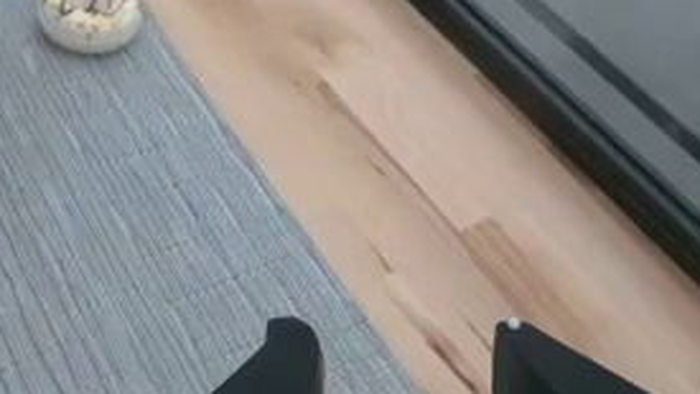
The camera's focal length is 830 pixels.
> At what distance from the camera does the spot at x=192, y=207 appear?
36.4 centimetres
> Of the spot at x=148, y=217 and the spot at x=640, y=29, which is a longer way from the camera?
the spot at x=640, y=29
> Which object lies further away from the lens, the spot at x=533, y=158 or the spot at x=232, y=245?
the spot at x=533, y=158
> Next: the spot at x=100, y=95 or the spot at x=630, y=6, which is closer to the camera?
the spot at x=100, y=95
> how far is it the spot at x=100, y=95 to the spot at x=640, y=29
226.0 centimetres
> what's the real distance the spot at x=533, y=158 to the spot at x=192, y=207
18.8 centimetres
